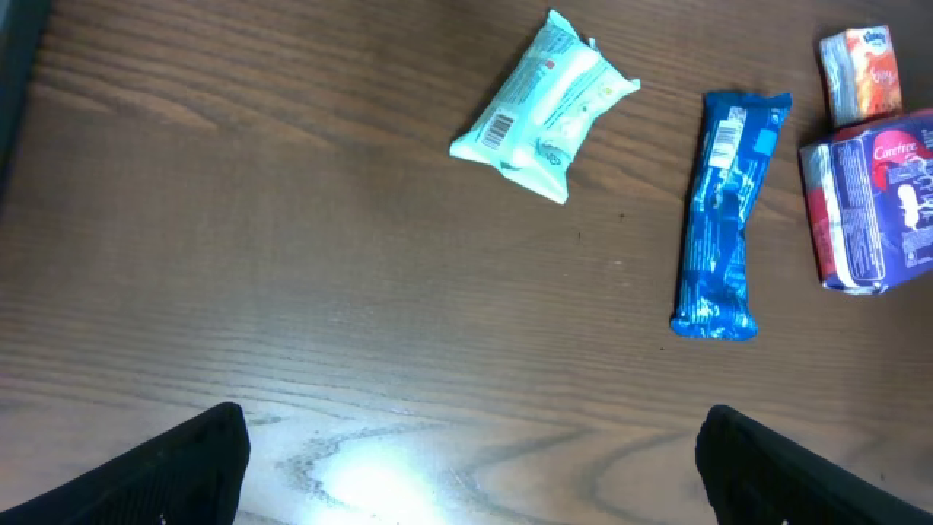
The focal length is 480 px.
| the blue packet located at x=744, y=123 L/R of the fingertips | right |
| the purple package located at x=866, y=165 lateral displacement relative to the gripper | right 29 cm |
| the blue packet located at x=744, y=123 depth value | 35 cm |
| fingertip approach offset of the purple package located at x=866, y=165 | 27 cm |
